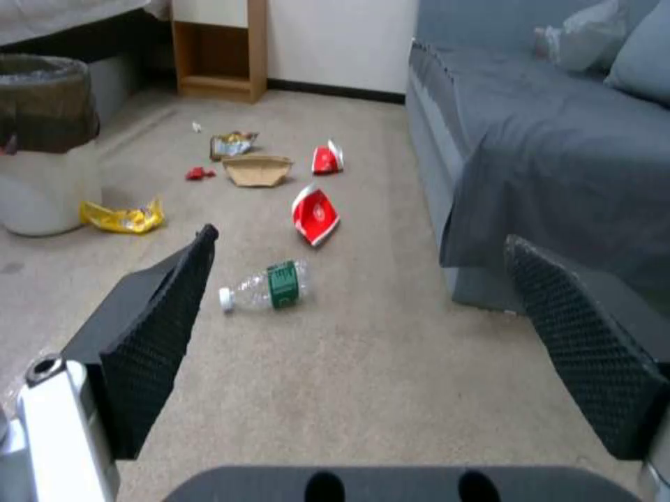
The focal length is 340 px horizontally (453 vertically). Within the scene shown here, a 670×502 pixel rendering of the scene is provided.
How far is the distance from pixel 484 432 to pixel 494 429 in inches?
0.71

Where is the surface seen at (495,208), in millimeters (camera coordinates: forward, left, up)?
(553, -260, 52)

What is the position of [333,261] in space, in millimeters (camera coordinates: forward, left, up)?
(783, 5, -17)

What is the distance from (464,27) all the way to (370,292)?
133.9cm

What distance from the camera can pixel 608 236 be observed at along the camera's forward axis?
55.7 centimetres

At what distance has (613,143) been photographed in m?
0.53

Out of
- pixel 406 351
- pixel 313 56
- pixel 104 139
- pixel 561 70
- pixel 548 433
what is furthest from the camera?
pixel 313 56

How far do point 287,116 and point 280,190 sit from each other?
26.54 inches

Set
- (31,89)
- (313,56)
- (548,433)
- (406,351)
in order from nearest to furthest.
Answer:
(548,433) → (406,351) → (31,89) → (313,56)

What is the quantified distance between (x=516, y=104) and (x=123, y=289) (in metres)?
0.71

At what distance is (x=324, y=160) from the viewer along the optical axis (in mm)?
1145

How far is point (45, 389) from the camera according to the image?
0.205ft

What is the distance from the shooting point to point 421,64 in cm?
116.3

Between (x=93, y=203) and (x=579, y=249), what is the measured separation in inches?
39.13

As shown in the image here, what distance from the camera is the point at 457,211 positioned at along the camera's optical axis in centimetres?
55.3

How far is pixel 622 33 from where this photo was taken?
939 mm

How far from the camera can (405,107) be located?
1906 millimetres

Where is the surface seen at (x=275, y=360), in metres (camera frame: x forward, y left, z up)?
(0.565, 0.101, -0.136)

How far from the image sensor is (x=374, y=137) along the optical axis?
148.2cm

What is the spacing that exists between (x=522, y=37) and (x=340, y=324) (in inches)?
59.13

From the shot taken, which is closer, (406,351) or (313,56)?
(406,351)

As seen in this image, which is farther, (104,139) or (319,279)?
(104,139)
